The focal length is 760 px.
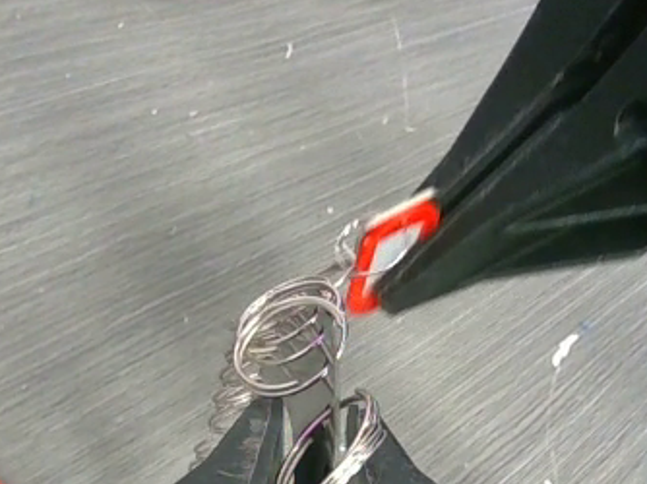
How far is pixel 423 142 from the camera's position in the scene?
19.39 inches

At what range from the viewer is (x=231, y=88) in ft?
1.458

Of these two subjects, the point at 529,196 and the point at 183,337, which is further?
the point at 183,337

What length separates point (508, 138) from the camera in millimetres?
184

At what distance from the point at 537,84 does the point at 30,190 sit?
259 millimetres

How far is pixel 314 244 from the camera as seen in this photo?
41.4cm

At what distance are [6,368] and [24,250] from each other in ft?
0.188

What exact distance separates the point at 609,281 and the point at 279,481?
0.442m

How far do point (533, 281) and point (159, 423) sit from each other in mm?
256

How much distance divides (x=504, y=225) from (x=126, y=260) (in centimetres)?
22.5

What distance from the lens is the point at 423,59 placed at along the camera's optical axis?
1.751 ft

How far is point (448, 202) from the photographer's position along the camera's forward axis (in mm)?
192

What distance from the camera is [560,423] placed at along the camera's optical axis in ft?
1.403

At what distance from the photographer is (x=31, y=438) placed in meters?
0.302

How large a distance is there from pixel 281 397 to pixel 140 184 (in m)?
0.271

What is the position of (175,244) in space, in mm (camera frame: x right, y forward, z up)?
(-73, 377, -2)

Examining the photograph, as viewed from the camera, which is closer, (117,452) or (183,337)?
(117,452)

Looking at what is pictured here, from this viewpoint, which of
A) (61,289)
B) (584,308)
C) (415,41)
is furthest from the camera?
(415,41)

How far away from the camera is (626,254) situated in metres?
0.216

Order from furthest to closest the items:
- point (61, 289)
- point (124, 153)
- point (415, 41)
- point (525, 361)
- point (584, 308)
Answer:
point (415, 41)
point (584, 308)
point (525, 361)
point (124, 153)
point (61, 289)

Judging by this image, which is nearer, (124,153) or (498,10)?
(124,153)

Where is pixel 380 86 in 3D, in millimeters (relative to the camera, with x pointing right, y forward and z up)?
(37, 501, 98)

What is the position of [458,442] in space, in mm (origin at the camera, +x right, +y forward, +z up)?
(71, 391, -106)
